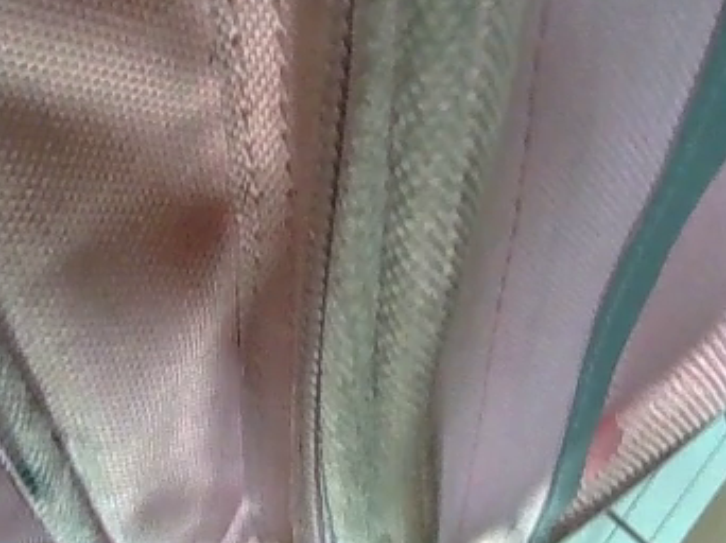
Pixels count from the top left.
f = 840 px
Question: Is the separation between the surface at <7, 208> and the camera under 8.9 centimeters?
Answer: Yep

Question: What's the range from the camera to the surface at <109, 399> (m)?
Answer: The surface at <109, 399> sits about 0.09 meters away.

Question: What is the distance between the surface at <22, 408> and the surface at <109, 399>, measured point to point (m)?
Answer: The distance is about 0.01 meters.

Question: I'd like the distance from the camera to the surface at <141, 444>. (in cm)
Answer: Roughly 9 centimeters from the viewpoint.

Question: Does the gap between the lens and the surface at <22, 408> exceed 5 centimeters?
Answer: Yep

